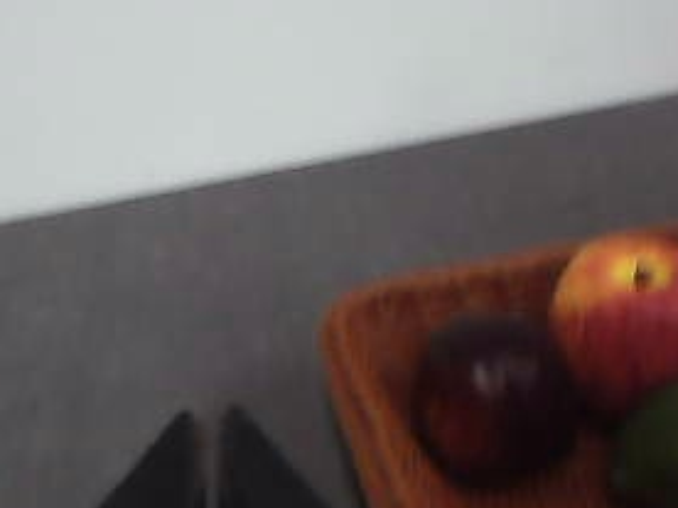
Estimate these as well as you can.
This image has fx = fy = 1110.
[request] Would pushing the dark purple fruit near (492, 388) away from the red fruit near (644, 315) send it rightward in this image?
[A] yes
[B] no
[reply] [B] no
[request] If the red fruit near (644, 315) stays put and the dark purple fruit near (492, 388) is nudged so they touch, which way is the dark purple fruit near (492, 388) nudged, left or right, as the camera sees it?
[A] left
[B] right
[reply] [B] right
